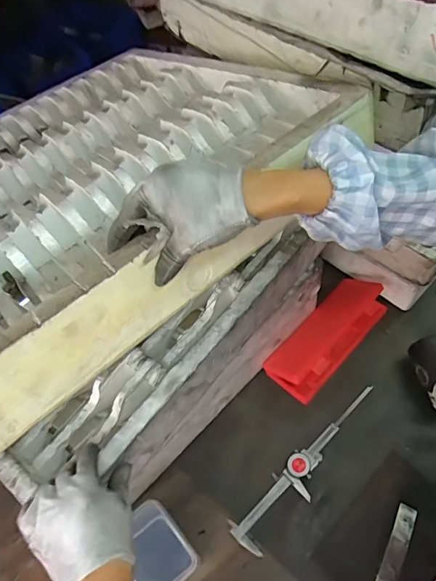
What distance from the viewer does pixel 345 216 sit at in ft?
1.102

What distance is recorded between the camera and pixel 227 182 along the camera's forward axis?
322 millimetres

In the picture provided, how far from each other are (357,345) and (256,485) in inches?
12.32

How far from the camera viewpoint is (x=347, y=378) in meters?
0.756

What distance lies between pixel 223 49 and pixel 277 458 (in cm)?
68.3

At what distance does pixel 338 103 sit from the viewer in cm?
44.4

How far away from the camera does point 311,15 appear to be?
533 mm

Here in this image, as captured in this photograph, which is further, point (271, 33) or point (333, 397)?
point (333, 397)

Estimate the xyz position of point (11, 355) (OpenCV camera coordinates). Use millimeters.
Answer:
(-153, 49, 330)

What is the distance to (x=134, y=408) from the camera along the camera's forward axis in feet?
1.698

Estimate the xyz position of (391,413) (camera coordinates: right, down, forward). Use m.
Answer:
(0.302, 0.215, 0.715)

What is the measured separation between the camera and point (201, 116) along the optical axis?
520mm

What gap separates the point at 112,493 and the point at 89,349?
15.9 centimetres

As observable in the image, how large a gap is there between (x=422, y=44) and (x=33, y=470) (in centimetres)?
64.8

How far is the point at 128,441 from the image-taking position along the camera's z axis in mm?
473

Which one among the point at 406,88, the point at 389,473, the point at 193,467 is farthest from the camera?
the point at 193,467

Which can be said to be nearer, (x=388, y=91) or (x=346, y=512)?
(x=388, y=91)

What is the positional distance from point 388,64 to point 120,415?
1.734 ft

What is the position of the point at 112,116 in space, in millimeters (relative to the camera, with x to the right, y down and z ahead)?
(-152, -253, 637)

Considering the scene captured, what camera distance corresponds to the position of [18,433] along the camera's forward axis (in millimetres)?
367

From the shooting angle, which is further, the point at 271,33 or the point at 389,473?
the point at 389,473

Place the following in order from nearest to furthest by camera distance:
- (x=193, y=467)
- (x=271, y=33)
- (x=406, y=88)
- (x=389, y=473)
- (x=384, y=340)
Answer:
(x=406, y=88), (x=271, y=33), (x=389, y=473), (x=193, y=467), (x=384, y=340)

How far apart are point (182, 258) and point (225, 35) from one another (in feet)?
1.567
